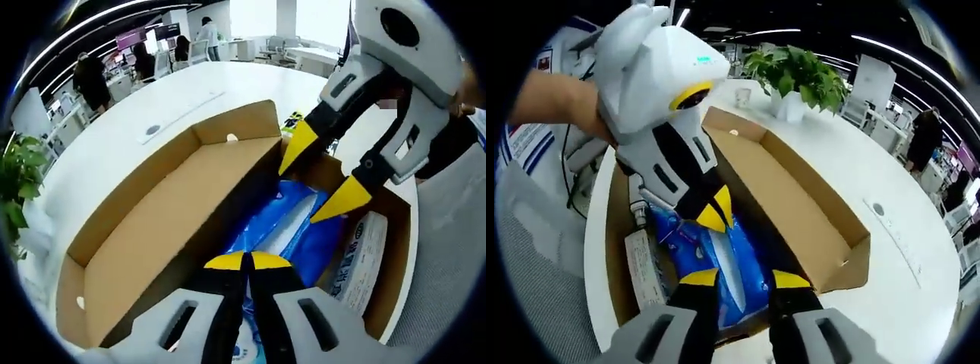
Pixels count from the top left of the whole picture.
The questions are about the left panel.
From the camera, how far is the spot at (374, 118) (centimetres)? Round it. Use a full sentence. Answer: From the viewpoint of this photo, the spot at (374, 118) is 36 cm away.
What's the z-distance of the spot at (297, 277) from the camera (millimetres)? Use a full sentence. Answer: The estimated depth of the spot at (297, 277) from the camera is 69 mm.
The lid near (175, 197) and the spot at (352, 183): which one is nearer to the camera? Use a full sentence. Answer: Out of the lid near (175, 197) and the spot at (352, 183), closest to the camera is the spot at (352, 183).
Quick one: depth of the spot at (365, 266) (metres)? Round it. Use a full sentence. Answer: Along the camera's viewing axis, the spot at (365, 266) is 0.09 m out.
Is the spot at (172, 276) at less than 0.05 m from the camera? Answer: No.
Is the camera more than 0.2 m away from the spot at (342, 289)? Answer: No.
